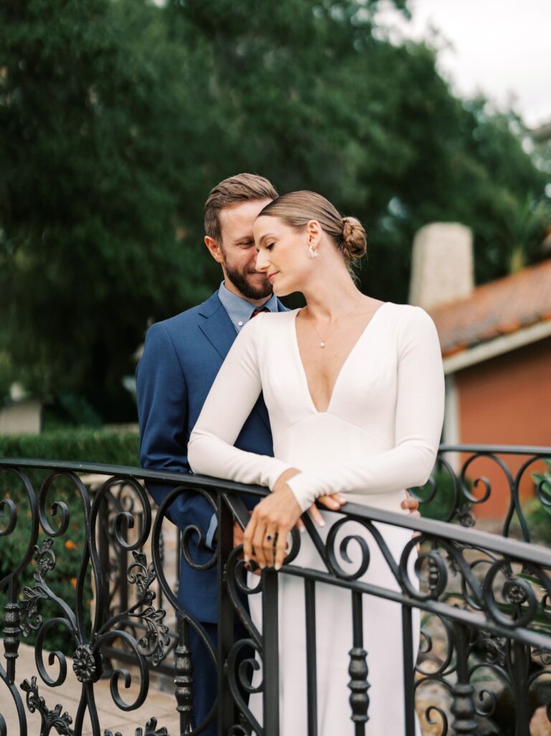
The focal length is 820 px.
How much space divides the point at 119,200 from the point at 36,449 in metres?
7.38

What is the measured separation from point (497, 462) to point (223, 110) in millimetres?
12800

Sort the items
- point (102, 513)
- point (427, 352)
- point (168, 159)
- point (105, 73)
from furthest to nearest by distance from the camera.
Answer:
point (168, 159) → point (105, 73) → point (102, 513) → point (427, 352)

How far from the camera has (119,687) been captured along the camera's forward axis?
15.1 ft

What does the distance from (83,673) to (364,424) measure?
1241mm

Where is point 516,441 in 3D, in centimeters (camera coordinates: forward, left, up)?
(1433, -420, -127)

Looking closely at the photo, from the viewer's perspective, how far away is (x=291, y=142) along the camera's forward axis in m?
15.5

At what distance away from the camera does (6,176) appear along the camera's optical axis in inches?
480

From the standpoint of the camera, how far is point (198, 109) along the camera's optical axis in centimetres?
1491

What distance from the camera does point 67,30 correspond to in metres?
10.9

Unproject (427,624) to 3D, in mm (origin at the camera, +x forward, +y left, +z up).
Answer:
(6090, -1128, -1895)

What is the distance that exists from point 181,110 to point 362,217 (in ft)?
32.1

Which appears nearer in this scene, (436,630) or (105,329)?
(436,630)

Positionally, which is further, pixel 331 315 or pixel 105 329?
pixel 105 329

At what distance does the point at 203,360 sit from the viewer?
2658mm

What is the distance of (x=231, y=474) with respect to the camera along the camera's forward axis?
2.27m

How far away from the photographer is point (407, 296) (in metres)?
24.6

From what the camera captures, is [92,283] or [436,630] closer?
[436,630]

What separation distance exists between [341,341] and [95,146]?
1115 cm

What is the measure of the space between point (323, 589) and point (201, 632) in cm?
38

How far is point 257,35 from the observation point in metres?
15.3

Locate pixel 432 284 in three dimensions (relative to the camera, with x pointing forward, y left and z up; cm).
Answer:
(2009, -383, 203)

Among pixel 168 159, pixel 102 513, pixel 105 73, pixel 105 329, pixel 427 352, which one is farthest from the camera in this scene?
pixel 105 329
